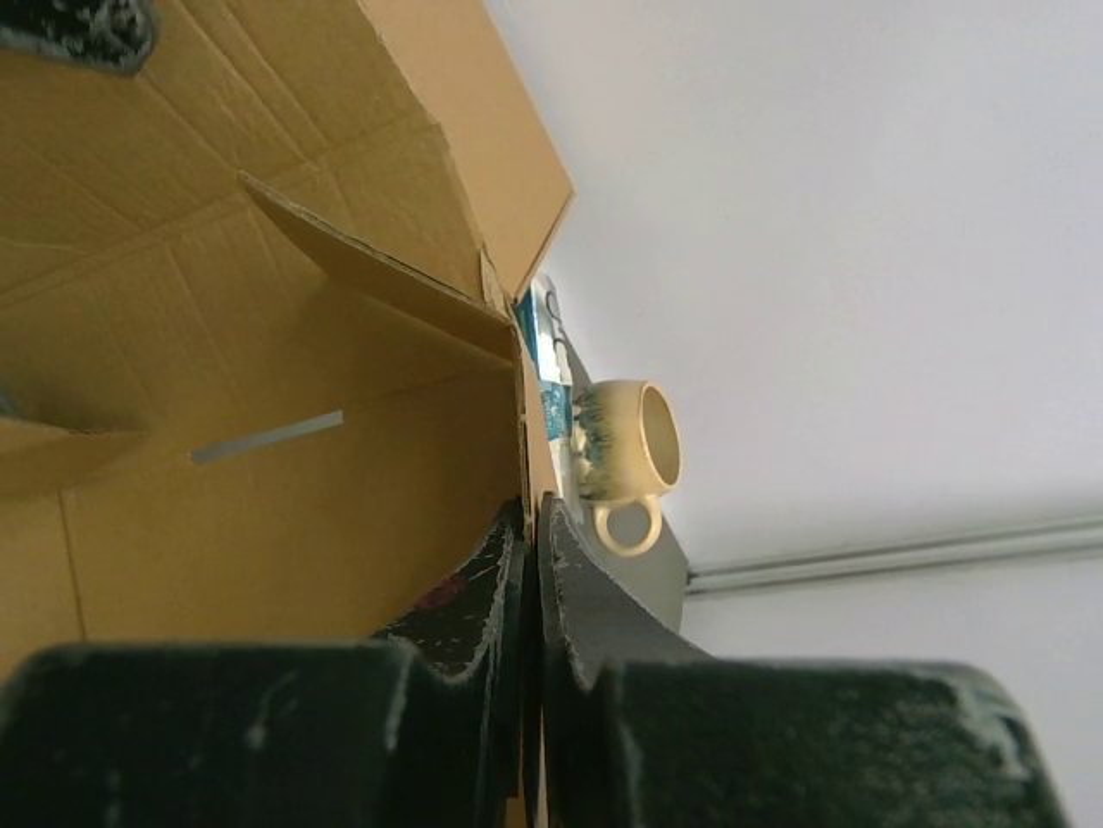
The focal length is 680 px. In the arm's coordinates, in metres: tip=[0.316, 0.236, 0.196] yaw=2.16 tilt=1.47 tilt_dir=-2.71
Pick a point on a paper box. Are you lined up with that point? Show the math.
Paper box: at (185, 311)
Spot straight below the gripper: (195, 588)
Offset right in the picture: about -0.041 m
Offset up in the picture: about 0.066 m
Picture right, in the arm's axes = (cos(yaw), sin(yaw)) = (cos(2.16), sin(2.16)) = (-0.556, 0.831)
Picture up, in the arm's axes = (-sin(yaw), cos(yaw)) = (-0.831, -0.556)
Move = offset right * picture right + offset up * picture up = -0.041 * (-0.556, 0.831) + 0.066 * (-0.831, -0.556) = (-0.032, -0.071) m
Goal = tip + move = (0.316, 0.236) + (-0.032, -0.071) = (0.284, 0.165) m
Distance to move = sqrt((-0.032)^2 + (-0.071)^2) = 0.078 m
Lined up (within 0.02 m)? 0.078 >= 0.02, so no
